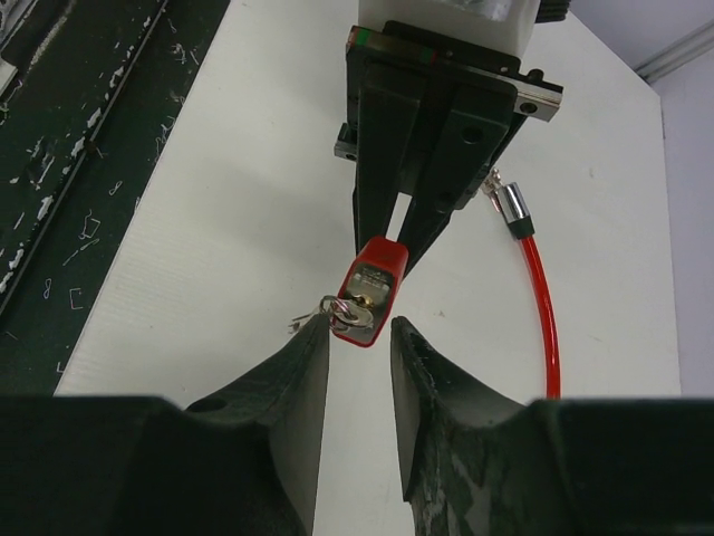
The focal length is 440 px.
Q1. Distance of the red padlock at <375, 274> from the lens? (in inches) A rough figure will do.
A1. 6 inches

